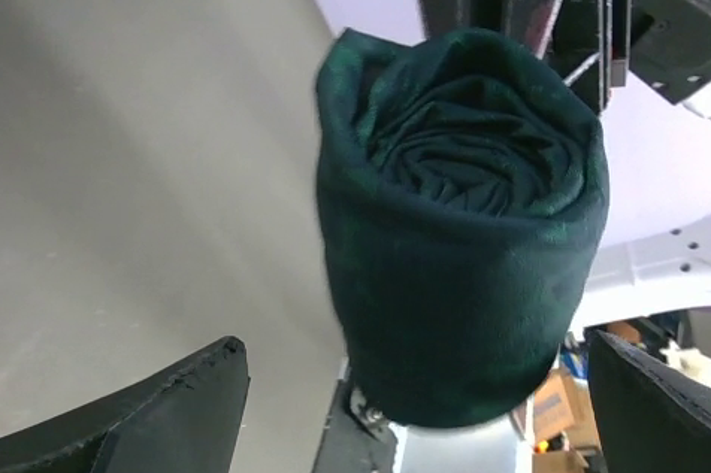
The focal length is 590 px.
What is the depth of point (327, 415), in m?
0.492
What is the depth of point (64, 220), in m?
0.302
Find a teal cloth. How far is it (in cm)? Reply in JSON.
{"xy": [438, 323], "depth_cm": 10.8}
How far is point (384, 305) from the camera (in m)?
0.109
